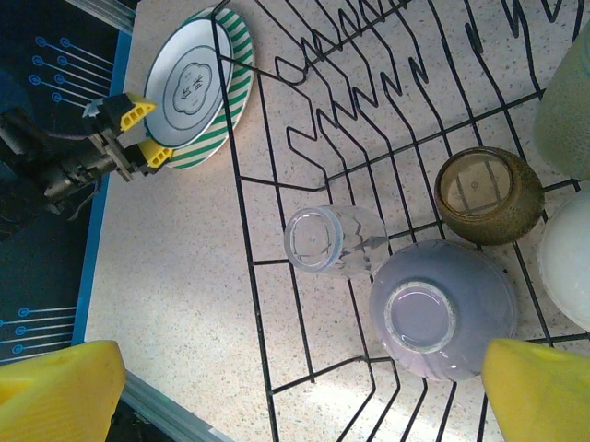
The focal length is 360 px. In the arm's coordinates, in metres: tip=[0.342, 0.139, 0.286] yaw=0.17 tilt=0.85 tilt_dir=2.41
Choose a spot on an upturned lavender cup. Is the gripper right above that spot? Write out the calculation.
Upturned lavender cup: pixel (442, 308)
Spot straight below the gripper: (458, 313)
Offset right in the picture ≈ -0.010 m
Offset up in the picture ≈ 0.004 m
Picture right, in the arm's axes = (cos(yaw), sin(yaw)) = (cos(0.17), sin(0.17)) = (0.986, 0.169)
Picture up, in the arm's axes = (-sin(yaw), cos(yaw)) = (-0.169, 0.986)
Move = offset right × picture right + offset up × picture up = -0.010 × (0.986, 0.169) + 0.004 × (-0.169, 0.986) = (-0.011, 0.002) m
Goal = tip + move = (0.342, 0.139) + (-0.011, 0.002) = (0.331, 0.141) m
Length of the move = √((-0.011)² + 0.002²) = 0.011 m
Lined up (within 0.02 m)? 0.011 < 0.02, so yes
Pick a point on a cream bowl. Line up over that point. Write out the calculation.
Cream bowl: pixel (567, 262)
Spot straight below the gripper: (458, 313)
Offset right in the picture ≈ 0.063 m
Offset up in the picture ≈ 0.032 m
Picture right, in the arm's axes = (cos(yaw), sin(yaw)) = (cos(0.17), sin(0.17)) = (0.986, 0.169)
Picture up, in the arm's axes = (-sin(yaw), cos(yaw)) = (-0.169, 0.986)
Move = offset right × picture right + offset up × picture up = 0.063 × (0.986, 0.169) + 0.032 × (-0.169, 0.986) = (0.057, 0.042) m
Goal = tip + move = (0.342, 0.139) + (0.057, 0.042) = (0.399, 0.181) m
Length of the move = √(0.057² + 0.042²) = 0.071 m
Lined up to begin with (within 0.02 m)? 0.071 ≥ 0.02, so no
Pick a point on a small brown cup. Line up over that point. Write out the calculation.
Small brown cup: pixel (487, 195)
Spot straight below the gripper: (458, 313)
Offset right in the picture ≈ 0.026 m
Offset up in the picture ≈ 0.075 m
Picture right, in the arm's axes = (cos(yaw), sin(yaw)) = (cos(0.17), sin(0.17)) = (0.986, 0.169)
Picture up, in the arm's axes = (-sin(yaw), cos(yaw)) = (-0.169, 0.986)
Move = offset right × picture right + offset up × picture up = 0.026 × (0.986, 0.169) + 0.075 × (-0.169, 0.986) = (0.013, 0.078) m
Goal = tip + move = (0.342, 0.139) + (0.013, 0.078) = (0.355, 0.217) m
Length of the move = √(0.013² + 0.078²) = 0.079 m
Lined up to begin with (within 0.02 m)? 0.079 ≥ 0.02, so no
